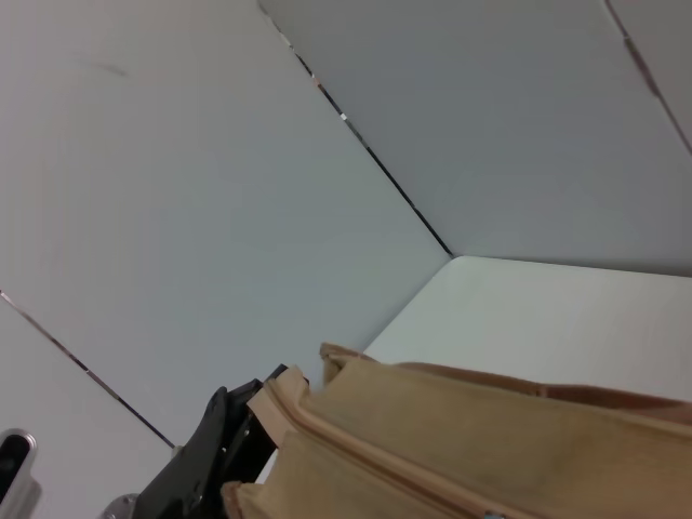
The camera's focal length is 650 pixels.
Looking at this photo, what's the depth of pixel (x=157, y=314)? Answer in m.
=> Around 0.725m.
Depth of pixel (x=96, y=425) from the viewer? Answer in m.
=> Around 0.711m.
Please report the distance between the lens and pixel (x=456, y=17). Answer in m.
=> Around 0.503m.
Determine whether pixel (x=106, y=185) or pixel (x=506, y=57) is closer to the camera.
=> Pixel (x=506, y=57).
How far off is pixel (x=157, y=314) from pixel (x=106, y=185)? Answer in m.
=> Around 0.148m.
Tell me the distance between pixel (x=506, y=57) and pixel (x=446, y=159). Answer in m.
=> Around 0.191m.
